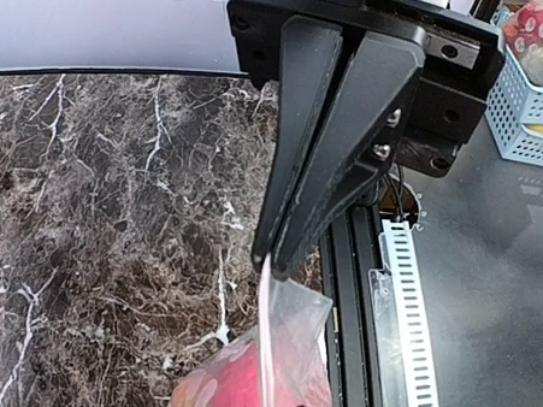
From the viewpoint of this photo, the surface at (238, 278) is forty-six centimetres away.
From the viewpoint of this photo, the surface at (455, 62) is thirteen centimetres away.
The surface at (16, 195) sits forty-eight centimetres from the camera.
Of the surface at (226, 98) and the surface at (151, 264), the shallower in depth is the surface at (151, 264).
The distance of the surface at (267, 36) from the surface at (238, 278) is about thirty-five centimetres.
